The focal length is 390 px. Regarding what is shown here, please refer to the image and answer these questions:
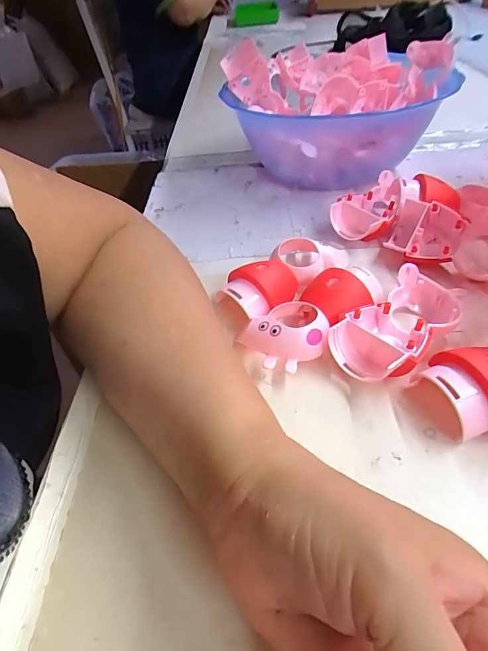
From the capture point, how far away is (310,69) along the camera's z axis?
1.559 ft

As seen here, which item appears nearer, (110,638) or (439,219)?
(110,638)

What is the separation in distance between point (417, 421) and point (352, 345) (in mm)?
57

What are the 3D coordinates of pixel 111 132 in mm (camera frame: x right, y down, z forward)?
(-716, -1037, 2083)

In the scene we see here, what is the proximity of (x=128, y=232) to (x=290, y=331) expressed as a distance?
12.2 centimetres

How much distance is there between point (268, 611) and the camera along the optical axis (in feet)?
0.434

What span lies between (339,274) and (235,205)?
0.668 feet

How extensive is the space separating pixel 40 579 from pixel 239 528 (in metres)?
0.113

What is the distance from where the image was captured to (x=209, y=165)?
1.679 feet

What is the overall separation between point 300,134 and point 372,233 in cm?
12.3

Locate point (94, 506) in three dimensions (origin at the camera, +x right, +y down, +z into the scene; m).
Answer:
(-0.078, 0.094, 0.201)

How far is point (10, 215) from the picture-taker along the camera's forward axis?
182mm

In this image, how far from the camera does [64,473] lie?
8.37 inches

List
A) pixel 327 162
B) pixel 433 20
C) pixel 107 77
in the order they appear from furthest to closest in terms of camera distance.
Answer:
pixel 107 77 > pixel 433 20 > pixel 327 162

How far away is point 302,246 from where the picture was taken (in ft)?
1.058

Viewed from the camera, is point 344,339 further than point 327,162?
No

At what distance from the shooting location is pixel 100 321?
8.61 inches

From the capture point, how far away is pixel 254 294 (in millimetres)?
279

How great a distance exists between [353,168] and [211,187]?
166 millimetres

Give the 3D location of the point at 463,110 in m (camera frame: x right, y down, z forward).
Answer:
(0.329, -0.323, 0.580)

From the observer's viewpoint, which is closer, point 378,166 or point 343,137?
point 343,137

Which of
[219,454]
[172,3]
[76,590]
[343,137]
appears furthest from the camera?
[172,3]

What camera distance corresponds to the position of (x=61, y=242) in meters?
0.225
